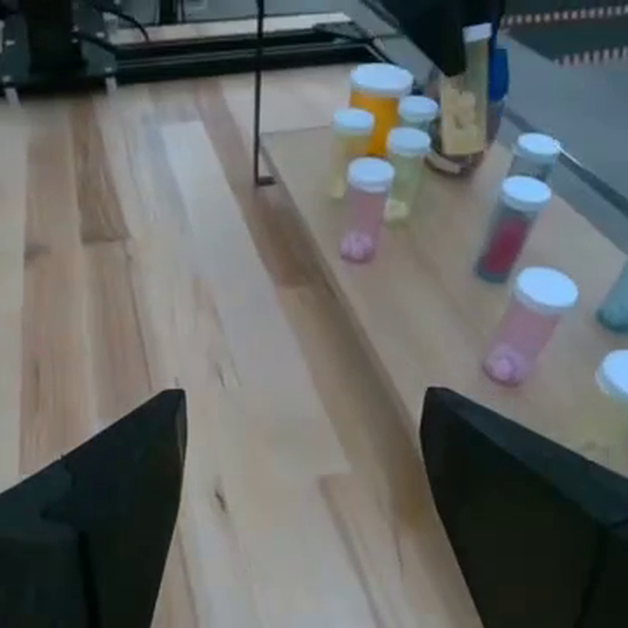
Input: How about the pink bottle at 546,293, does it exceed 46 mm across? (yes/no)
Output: No
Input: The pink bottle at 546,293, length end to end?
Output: 64 mm
